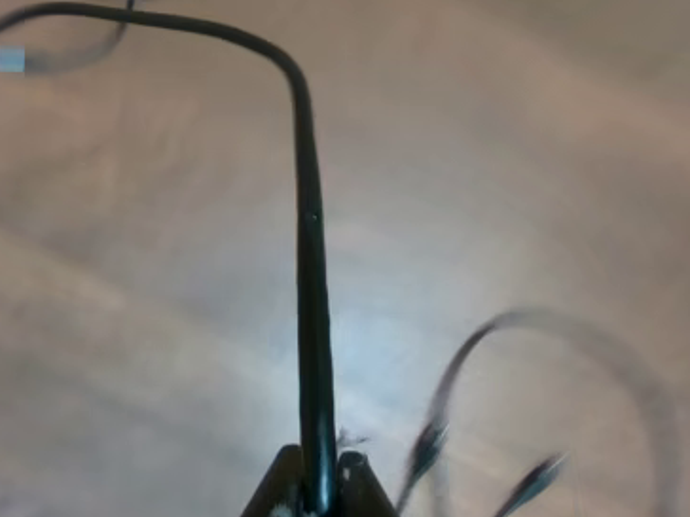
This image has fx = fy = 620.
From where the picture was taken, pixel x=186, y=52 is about 0.500 m away.
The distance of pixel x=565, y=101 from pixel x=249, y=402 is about 0.379 m.
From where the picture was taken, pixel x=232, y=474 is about 0.444 m away.
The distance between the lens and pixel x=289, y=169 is 0.496 m.
